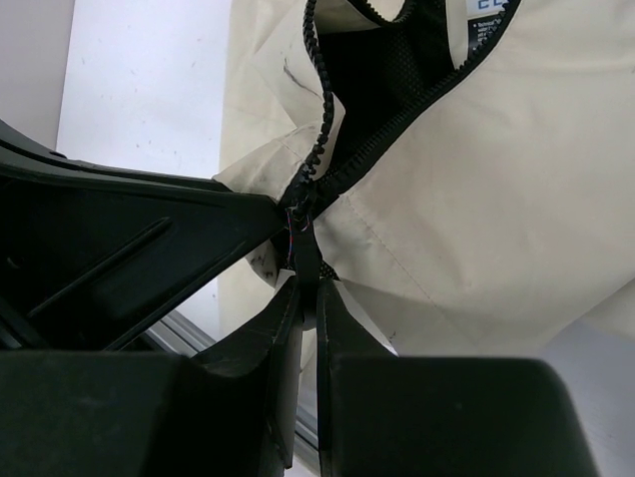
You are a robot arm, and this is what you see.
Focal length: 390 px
If you stretched a string from pixel (127,80) straight to pixel (151,338), how long would it be? Answer in inches. Roughly is fine. Leave out the unit.
Answer: 13
depth of pixel (35,247)
Answer in inches. Roughly is fine. Leave out the unit.
Answer: 5
Distance of pixel (164,33) relative to pixel (166,273)? Answer in inches. Roughly is fine. Leave out the unit.
Answer: 16
Could you check which is nearer to the camera, pixel (199,22) or pixel (127,80)?
Answer: pixel (199,22)
Between pixel (166,273) and pixel (164,33), which is nearer the lens?
Answer: pixel (166,273)
Please determine how far apart pixel (199,22) and pixel (205,159) are. Answer in inches. Roughly is fine. Leave out the unit.
Answer: 6
Depth to pixel (205,159), please. Answer in inches. Roughly is fine. Leave out the unit.
Answer: 16
